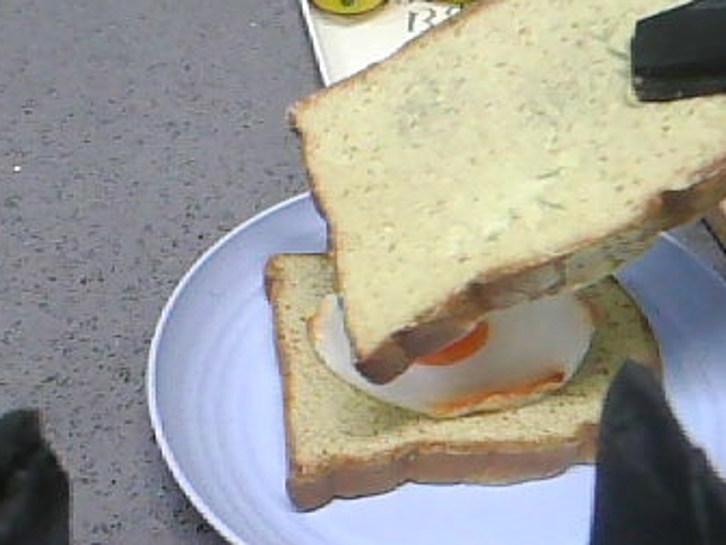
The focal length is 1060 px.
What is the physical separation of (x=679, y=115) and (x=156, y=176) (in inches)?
11.30

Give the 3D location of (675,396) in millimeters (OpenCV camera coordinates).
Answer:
(118, 47, 402)

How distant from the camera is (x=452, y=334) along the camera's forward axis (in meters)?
0.318

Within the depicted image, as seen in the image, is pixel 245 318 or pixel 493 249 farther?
pixel 245 318

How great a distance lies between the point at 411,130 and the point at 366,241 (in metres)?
0.043

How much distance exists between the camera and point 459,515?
0.364 m

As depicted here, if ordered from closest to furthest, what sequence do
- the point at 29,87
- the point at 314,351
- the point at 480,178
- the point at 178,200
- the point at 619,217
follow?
the point at 619,217 < the point at 480,178 < the point at 314,351 < the point at 178,200 < the point at 29,87

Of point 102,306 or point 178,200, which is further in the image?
point 178,200

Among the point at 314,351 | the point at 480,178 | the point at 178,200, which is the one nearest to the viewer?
the point at 480,178

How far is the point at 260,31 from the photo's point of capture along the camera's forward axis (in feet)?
2.097

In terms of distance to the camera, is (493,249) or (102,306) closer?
(493,249)

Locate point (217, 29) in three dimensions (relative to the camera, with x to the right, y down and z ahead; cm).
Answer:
(-8.9, -14.8, 64.2)

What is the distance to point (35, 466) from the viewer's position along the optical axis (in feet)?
0.329

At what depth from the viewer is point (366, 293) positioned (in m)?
0.320

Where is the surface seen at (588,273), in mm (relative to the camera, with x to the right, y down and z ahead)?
(66, 0, 312)

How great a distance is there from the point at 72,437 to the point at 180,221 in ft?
0.441

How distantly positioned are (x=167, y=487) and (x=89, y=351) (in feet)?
0.262

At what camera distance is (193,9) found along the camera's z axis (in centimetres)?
66.1

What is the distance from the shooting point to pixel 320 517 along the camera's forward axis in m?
0.361

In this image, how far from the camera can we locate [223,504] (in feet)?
1.138

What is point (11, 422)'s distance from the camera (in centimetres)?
10.1

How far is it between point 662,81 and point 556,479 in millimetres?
145

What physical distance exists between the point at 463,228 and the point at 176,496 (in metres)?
0.144
